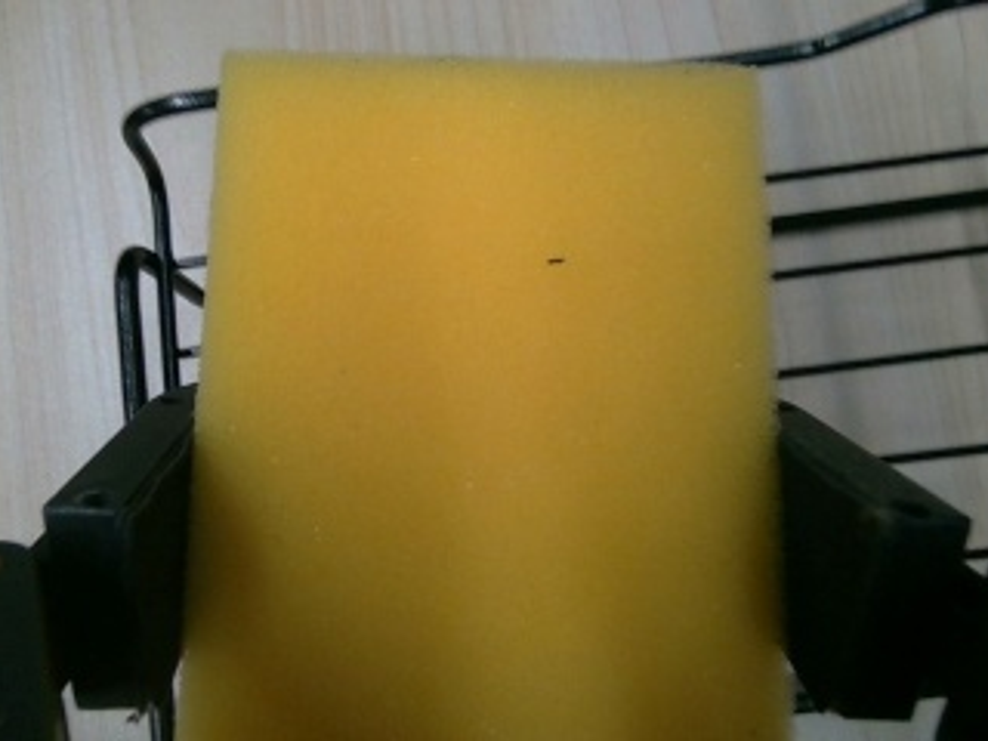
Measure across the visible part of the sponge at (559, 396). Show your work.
True size: about 6.7 cm
Endpoints: (199, 396), (773, 396)
Size in pixels = 773 - 199 = 574 px
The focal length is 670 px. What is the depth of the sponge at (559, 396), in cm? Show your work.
Depth = focal length * true size / size in pixels = 670 * 6.7 / 574 = 7.8 cm
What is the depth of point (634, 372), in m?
0.077
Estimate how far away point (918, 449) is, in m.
0.151
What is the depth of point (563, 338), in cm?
7.7
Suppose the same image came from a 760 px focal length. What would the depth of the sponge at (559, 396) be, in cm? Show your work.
Depth = focal length * true size / size in pixels = 760 * 6.7 / 574 = 8.9 cm
